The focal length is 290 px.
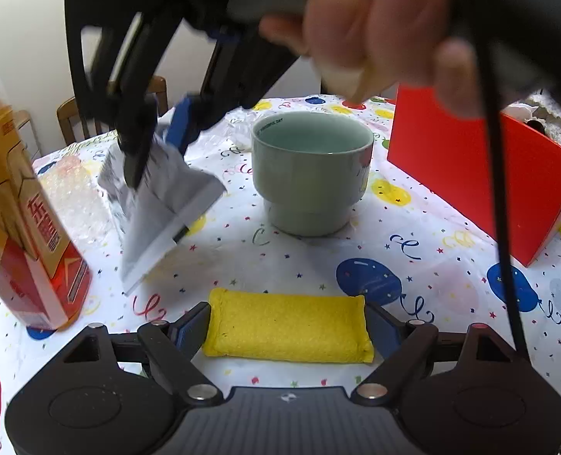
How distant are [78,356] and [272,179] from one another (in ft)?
0.494

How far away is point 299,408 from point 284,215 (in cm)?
16.1

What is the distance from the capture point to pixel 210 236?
22.3 cm

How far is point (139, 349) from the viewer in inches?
3.21

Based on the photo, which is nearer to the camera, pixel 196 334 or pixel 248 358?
pixel 196 334

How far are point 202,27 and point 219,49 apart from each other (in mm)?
25

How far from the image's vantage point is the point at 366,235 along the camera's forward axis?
21.9 centimetres

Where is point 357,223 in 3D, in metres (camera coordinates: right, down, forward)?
(0.063, -0.004, 0.232)

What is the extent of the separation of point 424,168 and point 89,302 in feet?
1.086

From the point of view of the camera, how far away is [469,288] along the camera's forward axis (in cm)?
17.4

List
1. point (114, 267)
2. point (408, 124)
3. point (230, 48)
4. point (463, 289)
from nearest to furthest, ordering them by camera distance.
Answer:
1. point (230, 48)
2. point (463, 289)
3. point (114, 267)
4. point (408, 124)

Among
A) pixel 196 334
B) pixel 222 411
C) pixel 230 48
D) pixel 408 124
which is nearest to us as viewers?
pixel 222 411

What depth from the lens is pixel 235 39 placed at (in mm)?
93

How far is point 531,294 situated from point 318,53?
0.781ft

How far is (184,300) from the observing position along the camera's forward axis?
174 millimetres

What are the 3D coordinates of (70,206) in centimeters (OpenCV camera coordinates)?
(-23.4, -2.6, 26.0)

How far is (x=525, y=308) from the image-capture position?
0.509 feet

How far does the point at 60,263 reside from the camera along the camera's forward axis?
14.6 centimetres

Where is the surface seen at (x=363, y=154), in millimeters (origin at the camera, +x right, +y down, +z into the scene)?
(52, -47, 174)

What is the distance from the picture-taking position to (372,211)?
0.804 ft

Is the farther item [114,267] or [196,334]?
[114,267]

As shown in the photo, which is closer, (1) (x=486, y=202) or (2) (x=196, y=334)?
(2) (x=196, y=334)

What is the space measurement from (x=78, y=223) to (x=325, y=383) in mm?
261
